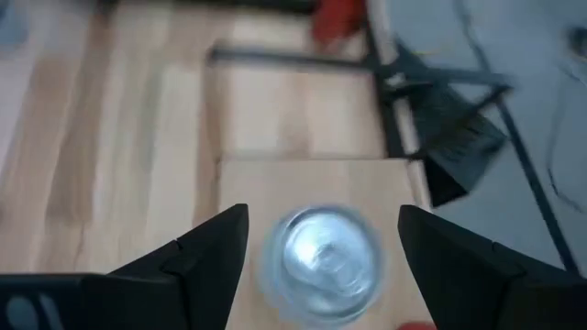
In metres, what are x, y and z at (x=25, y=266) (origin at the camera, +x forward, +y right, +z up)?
(0.253, -0.234, -0.086)

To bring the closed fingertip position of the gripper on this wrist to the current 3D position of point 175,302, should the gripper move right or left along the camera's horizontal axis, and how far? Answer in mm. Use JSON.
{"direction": "left", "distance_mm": 34}

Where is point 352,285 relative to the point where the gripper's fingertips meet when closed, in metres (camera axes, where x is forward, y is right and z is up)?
(0.032, 0.016, -0.038)

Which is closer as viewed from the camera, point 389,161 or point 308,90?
point 389,161

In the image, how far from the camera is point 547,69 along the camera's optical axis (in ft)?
6.181

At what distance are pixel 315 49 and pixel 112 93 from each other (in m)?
0.260

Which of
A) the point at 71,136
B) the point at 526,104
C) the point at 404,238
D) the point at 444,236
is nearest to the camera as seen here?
the point at 444,236

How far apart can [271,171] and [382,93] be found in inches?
7.67

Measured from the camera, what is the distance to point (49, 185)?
0.920 feet

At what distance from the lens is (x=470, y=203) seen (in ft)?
4.564

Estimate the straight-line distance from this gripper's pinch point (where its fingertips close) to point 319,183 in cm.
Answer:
17.8

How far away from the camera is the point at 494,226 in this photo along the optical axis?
136.7 centimetres

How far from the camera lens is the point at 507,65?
1828mm

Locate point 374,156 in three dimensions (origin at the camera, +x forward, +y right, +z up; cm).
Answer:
(36.5, 9.5, 1.2)

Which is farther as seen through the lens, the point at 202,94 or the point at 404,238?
the point at 202,94

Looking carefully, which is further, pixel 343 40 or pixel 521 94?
pixel 521 94

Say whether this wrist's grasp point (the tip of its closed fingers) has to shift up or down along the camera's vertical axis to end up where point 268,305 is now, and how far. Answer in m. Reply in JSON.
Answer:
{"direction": "down", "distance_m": 0.092}

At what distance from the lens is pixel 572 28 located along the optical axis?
209.0cm

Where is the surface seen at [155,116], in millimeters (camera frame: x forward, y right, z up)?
(328, -157, 55)

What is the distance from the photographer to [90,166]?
0.295 meters

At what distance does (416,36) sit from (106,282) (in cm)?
202.2

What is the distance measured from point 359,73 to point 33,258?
0.409 meters

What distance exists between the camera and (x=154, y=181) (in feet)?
0.992

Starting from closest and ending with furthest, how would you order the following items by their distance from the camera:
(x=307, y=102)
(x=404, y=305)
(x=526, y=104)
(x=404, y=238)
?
(x=404, y=238)
(x=404, y=305)
(x=307, y=102)
(x=526, y=104)

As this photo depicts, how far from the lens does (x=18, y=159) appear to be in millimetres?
284

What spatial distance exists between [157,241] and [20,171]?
5.74 inches

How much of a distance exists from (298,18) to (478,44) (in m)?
1.899
